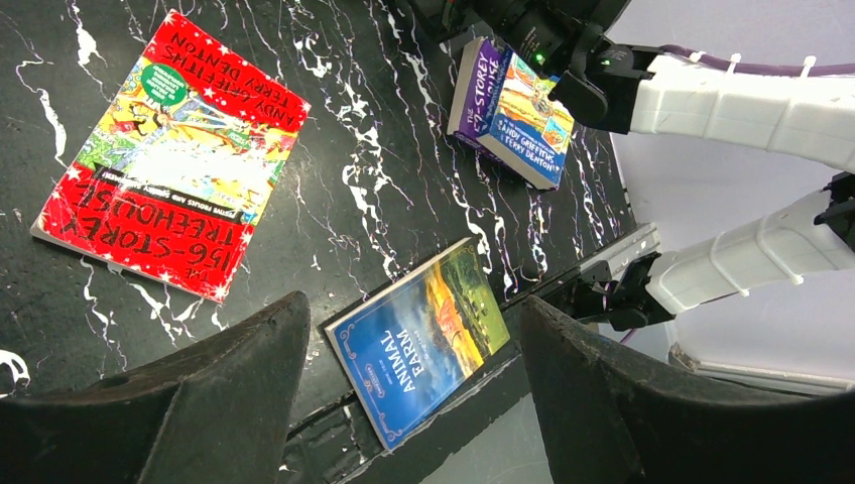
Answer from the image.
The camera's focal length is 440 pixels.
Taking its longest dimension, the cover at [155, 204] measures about 19.4 centimetres.
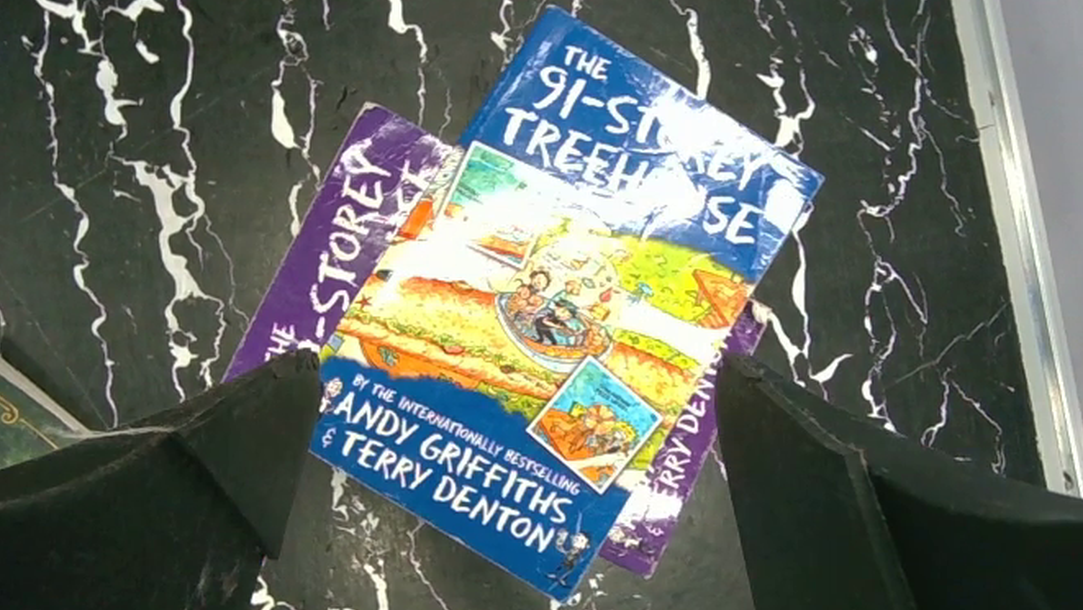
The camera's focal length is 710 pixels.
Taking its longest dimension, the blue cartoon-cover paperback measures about 19.5 centimetres.
